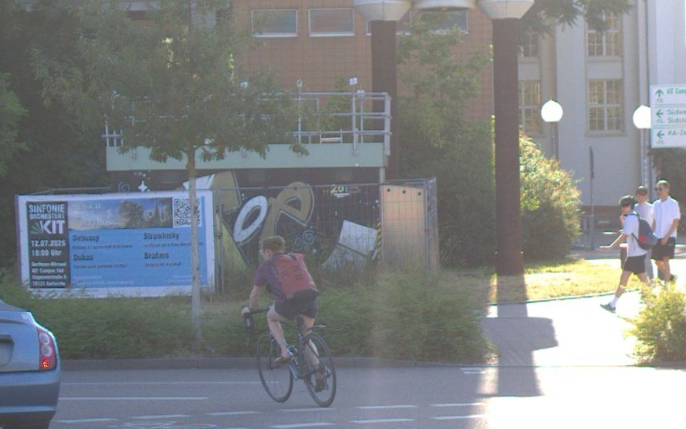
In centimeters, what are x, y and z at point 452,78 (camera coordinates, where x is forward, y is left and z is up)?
(5564, -255, 314)

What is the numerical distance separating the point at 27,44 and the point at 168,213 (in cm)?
1230

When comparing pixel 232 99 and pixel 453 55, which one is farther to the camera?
pixel 453 55

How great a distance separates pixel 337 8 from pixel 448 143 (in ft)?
54.1

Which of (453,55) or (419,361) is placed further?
(453,55)

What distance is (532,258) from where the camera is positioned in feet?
155

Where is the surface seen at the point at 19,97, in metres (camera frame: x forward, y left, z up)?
(43.67, 5.85, 2.09)

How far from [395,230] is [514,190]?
9996 mm

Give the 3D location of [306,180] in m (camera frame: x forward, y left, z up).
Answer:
(41.20, 0.62, 0.57)

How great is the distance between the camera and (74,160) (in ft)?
160

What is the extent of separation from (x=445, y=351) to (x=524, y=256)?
1782 cm

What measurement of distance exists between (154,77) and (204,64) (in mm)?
1244

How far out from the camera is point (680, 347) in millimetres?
29396

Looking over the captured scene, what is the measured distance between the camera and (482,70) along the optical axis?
188 feet

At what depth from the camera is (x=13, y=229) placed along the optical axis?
159 feet

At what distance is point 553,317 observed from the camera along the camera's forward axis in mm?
35248

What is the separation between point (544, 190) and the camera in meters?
51.3

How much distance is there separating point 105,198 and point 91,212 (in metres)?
0.33

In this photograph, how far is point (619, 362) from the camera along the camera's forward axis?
29048 mm

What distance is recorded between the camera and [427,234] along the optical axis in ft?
136
